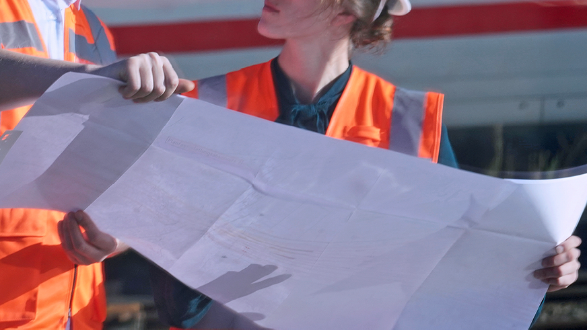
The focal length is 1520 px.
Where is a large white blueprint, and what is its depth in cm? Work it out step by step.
Position in the image: (301, 222)
Opposite edges: (5, 139), (538, 297)
Apparent span = √((538 - 5)² + (297 - 139)²) = 556 px
Actual span ≈ 76.4 cm
Distance = focal length · actual span / apparent span = 1520 · 76.4 / 556 = 208.9 cm
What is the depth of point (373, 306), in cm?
214.2
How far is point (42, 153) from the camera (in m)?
2.06
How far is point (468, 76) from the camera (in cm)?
304.7
